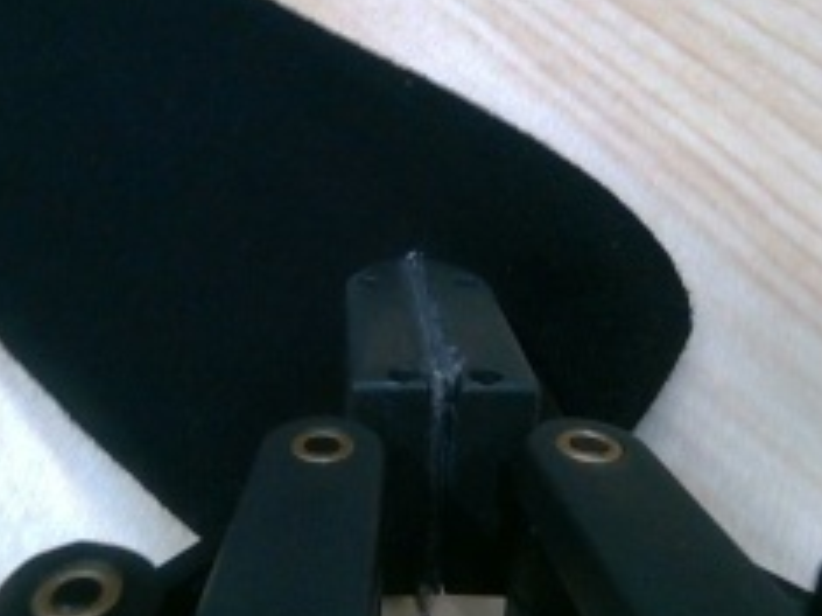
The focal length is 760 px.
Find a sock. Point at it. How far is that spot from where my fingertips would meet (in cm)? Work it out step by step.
Where the fingertips would meet: pixel (394, 337), depth ≈ 11.2 cm
Sock: pixel (148, 159), depth ≈ 12.2 cm
Forward = object depth - fingertip depth = 12.2 - 11.2 = 1.0 cm
Right of the fingertips ≈ -3.9 cm
Down from the fingertips ≈ -2.8 cm
Straight-line distance = √(forward² + right² + down²) = √(1.0² + (-3.9)² + (-2.8)²) = 4.9 cm
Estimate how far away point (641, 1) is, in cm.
14.3
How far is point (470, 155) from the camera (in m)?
0.109
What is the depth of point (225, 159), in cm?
11.9
